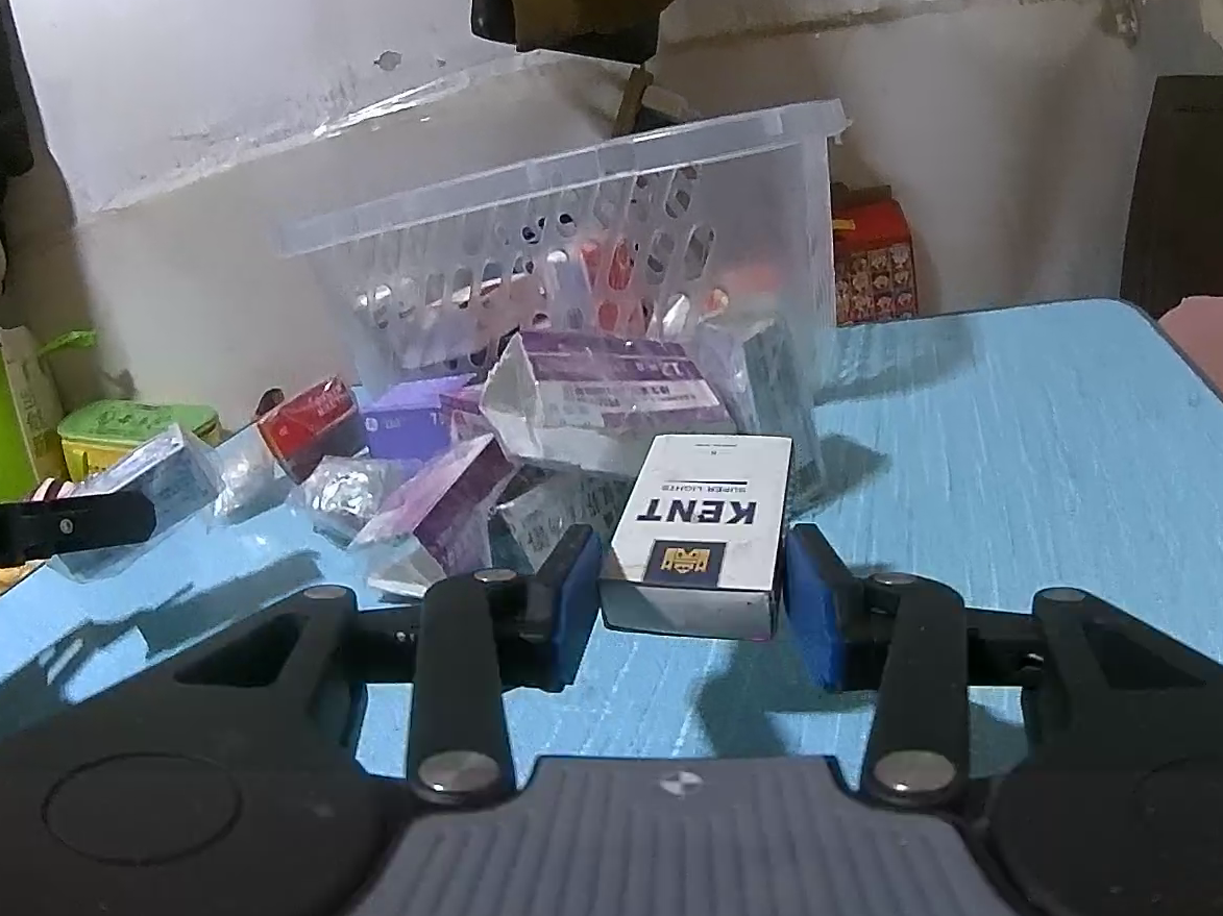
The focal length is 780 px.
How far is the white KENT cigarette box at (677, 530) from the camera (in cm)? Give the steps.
True span ≈ 2.9 cm
Edge pixels: (618, 525), (779, 540)
Span in the image = sqrt((779 - 618)^2 + (540 - 525)^2) = 162 px
Depth = focal length * true span / span in the image = 780 * 2.9 / 162 = 14.0 cm
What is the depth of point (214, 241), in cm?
101.0
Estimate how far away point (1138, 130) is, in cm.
109.4
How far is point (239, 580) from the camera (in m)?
0.279
